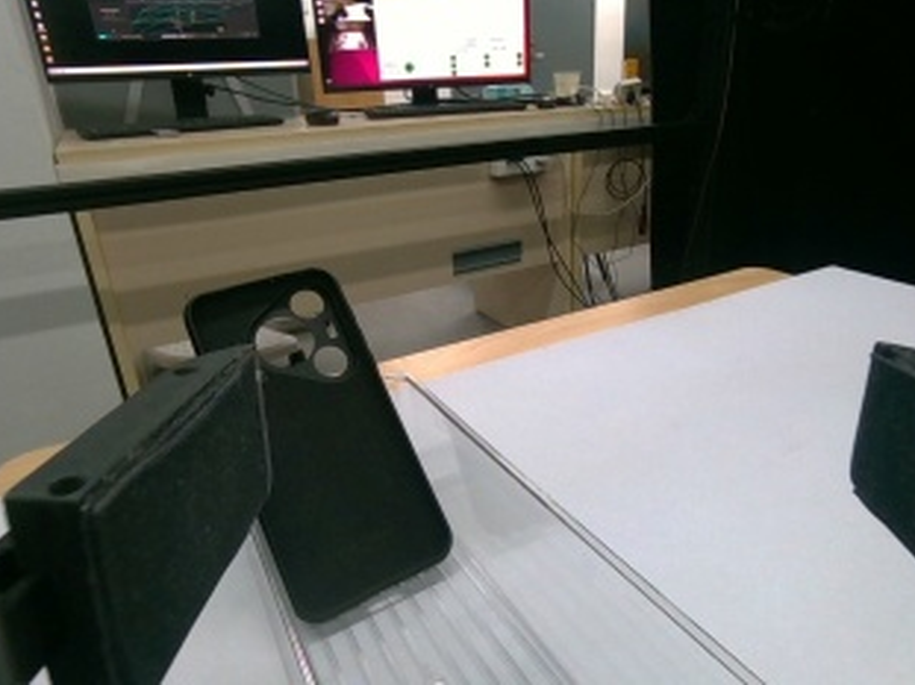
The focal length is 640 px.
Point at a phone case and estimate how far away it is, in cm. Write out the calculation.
Pixel: (357, 530)
Endpoints: (259, 282), (379, 589)
Size in the image = √((379 - 259)² + (589 - 282)²) = 330 px
True size ≈ 16.3 cm
Distance from the camera = focal length · true size / size in the image = 640 · 16.3 / 330 = 31.6 cm
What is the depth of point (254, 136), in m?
1.327
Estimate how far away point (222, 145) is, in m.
1.279
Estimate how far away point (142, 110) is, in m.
1.851
